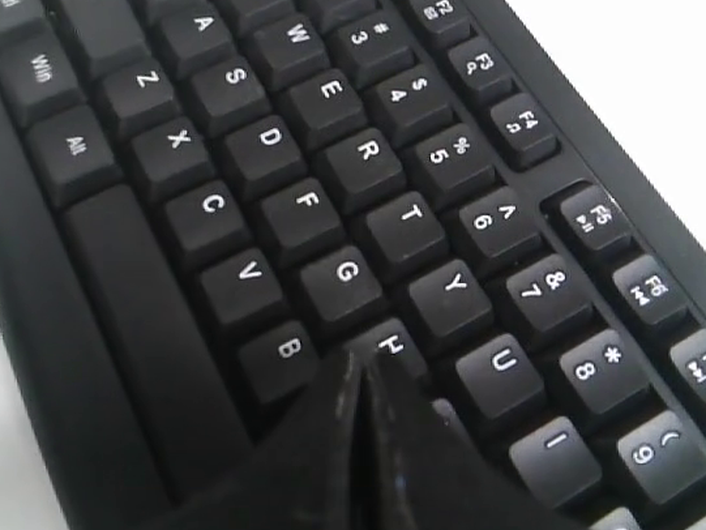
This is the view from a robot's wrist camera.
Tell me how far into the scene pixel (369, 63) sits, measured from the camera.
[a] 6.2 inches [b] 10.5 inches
[a] 6.2 inches
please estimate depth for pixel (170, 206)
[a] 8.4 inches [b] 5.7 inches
[b] 5.7 inches
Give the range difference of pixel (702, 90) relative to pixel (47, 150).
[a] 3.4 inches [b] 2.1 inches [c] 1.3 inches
[c] 1.3 inches
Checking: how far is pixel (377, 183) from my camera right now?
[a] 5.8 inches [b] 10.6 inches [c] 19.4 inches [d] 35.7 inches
[a] 5.8 inches
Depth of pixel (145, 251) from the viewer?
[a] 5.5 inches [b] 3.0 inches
[a] 5.5 inches
